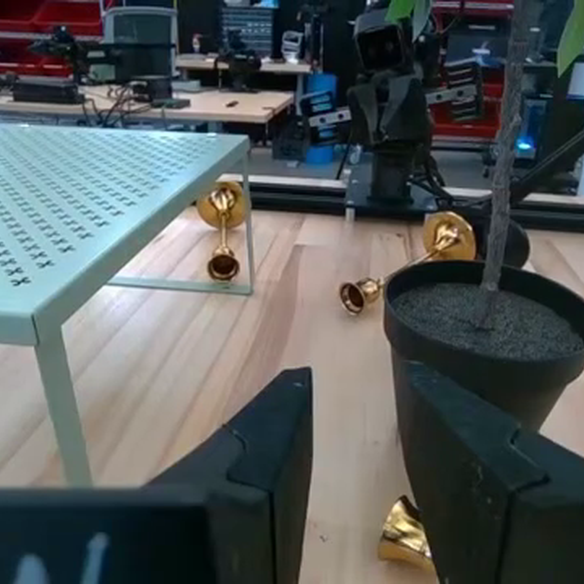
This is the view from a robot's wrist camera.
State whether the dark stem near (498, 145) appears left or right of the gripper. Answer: Right
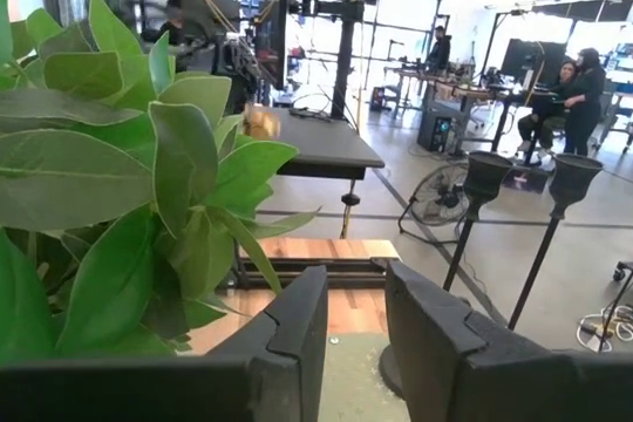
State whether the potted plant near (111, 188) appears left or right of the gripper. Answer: Left
